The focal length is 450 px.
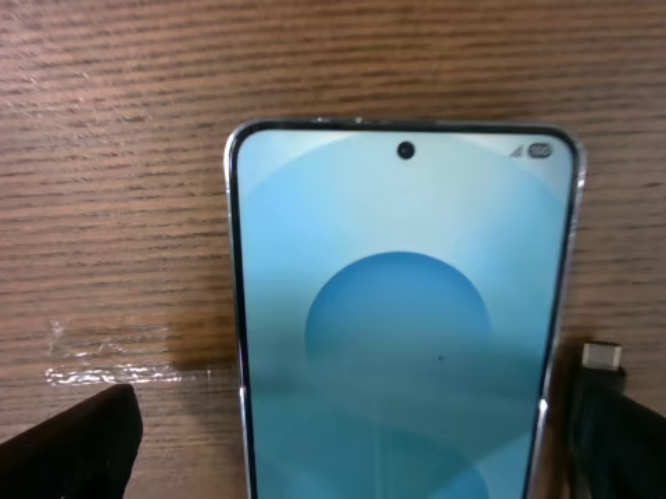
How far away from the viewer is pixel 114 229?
0.10 meters

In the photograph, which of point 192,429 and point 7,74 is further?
point 192,429

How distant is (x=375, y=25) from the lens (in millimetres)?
89

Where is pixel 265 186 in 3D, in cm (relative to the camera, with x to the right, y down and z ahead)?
(-1.3, -1.3, 9.1)

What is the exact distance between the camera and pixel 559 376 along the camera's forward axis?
0.11 metres

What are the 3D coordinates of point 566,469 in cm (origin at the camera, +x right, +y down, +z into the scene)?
(6.4, 6.0, 11.7)

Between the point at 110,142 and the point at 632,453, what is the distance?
117 millimetres

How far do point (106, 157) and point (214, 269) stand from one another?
0.03 meters

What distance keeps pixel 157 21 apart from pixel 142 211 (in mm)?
39

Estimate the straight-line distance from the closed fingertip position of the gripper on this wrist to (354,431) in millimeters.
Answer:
15

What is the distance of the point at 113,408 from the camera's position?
0.09m

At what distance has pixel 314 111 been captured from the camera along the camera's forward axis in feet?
0.31

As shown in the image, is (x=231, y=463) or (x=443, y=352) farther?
(x=231, y=463)

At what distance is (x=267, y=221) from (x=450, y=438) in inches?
2.66

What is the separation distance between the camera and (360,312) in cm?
9.8

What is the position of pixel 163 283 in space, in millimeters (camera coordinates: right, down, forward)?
(-39, 8, 106)

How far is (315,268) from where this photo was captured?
95 mm

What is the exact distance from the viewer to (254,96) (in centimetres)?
9.5

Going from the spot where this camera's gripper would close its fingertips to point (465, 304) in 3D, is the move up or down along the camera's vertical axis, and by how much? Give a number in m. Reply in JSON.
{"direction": "up", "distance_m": 0.022}

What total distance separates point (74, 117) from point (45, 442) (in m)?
0.06

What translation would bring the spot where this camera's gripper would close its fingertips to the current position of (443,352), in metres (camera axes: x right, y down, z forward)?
(0.020, -0.011, 0.005)

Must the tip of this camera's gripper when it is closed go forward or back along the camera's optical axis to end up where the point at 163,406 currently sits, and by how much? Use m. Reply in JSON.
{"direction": "forward", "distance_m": 0.020}

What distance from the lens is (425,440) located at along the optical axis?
10.6cm

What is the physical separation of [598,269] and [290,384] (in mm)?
77
